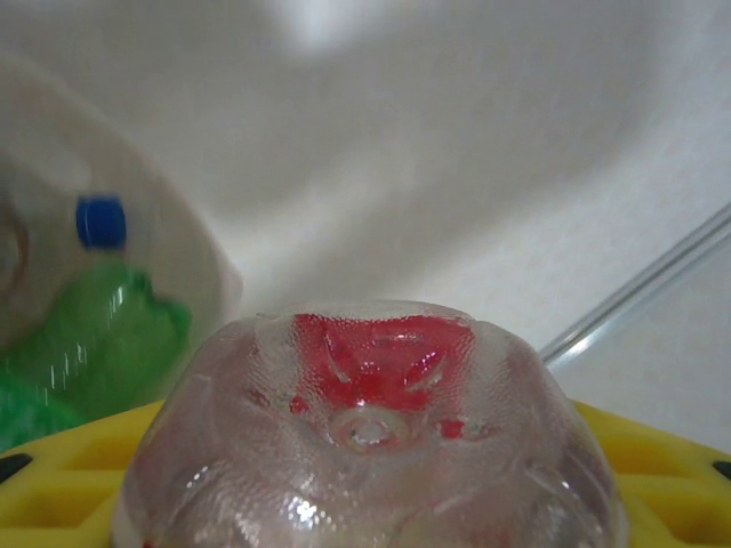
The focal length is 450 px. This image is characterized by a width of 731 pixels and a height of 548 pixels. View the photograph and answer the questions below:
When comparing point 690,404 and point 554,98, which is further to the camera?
point 690,404

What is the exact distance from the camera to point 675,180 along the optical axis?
0.575 meters

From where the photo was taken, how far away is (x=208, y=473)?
0.201 ft

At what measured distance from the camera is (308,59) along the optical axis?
1.090 feet

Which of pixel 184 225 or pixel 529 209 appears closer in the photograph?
pixel 184 225

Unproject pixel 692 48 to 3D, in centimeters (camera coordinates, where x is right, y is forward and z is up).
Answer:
(32.4, 43.6, 22.0)

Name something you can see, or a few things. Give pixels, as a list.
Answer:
- clear bottle (371, 434)

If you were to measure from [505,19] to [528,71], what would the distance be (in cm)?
5.6

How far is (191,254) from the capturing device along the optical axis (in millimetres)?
259

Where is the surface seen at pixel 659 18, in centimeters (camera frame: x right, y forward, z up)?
(26.8, 40.1, 22.9)

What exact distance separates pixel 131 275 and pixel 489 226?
1.322ft

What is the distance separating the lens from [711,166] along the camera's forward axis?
579 millimetres

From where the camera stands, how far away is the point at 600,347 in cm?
75.4

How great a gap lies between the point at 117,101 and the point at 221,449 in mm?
328

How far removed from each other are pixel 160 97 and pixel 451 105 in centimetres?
23.7

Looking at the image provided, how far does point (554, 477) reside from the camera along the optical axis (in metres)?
0.061

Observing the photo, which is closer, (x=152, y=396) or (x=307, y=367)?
(x=307, y=367)

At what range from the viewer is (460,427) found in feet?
0.213
